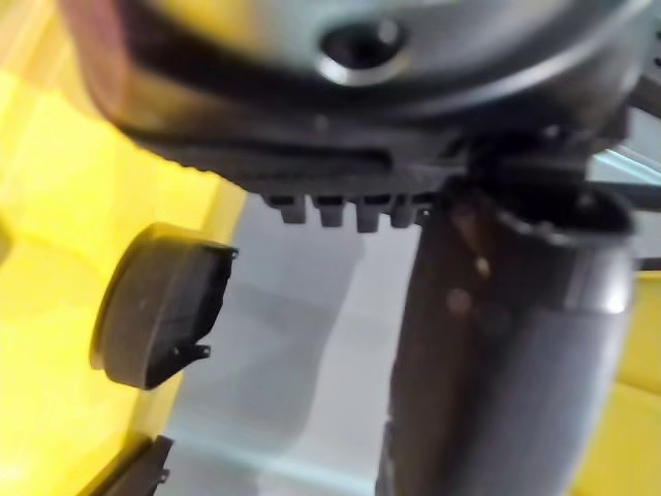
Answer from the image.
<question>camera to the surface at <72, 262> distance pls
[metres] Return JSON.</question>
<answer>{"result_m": 0.18}</answer>
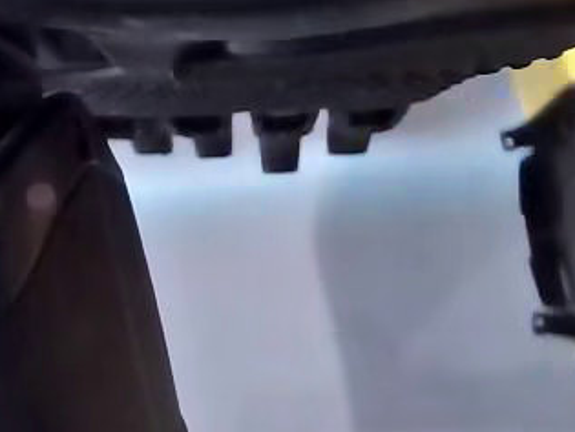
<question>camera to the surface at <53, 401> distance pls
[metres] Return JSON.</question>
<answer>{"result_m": 0.06}</answer>
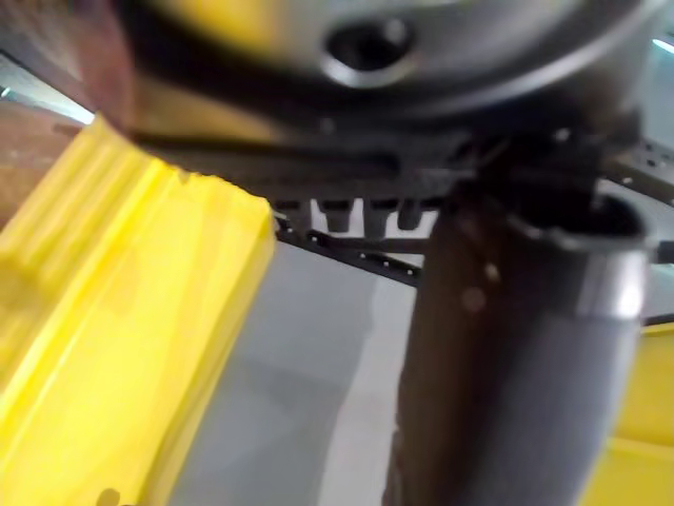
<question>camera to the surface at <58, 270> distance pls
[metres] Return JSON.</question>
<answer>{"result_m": 0.15}</answer>
